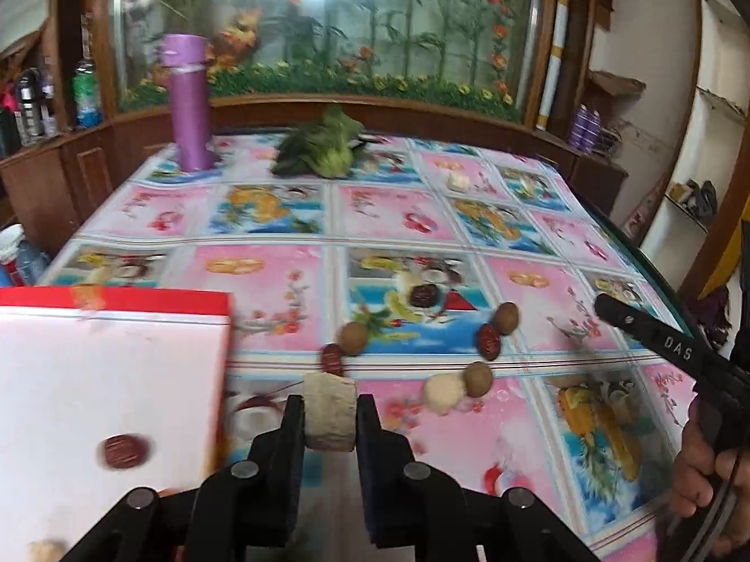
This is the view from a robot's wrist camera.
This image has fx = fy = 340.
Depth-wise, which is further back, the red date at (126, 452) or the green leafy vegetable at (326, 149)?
The green leafy vegetable is deeper.

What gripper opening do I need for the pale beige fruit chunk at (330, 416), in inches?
About 0.7 in across.

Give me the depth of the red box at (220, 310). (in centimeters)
About 23.4 cm.

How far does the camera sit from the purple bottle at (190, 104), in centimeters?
I'd say 39.5 cm.

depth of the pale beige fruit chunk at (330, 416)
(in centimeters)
I'd say 10.9 cm.

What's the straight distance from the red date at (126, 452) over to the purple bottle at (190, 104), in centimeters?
It comes to 46.3 cm.

